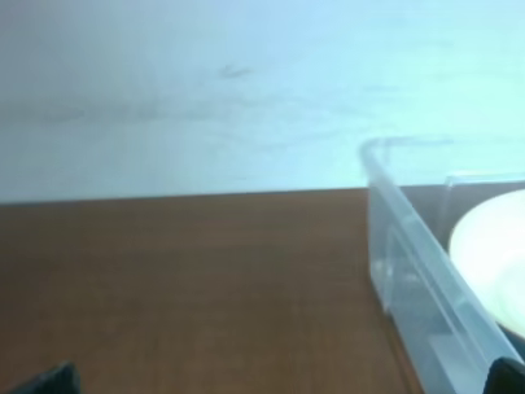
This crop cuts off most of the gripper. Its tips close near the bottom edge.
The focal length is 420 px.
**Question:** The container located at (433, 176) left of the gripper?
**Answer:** No

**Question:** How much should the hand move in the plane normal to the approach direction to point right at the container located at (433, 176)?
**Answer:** Right by 0.15 meters, then down by 0.06 meters

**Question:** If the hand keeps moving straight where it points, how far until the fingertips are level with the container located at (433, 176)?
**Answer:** 0.34 meters

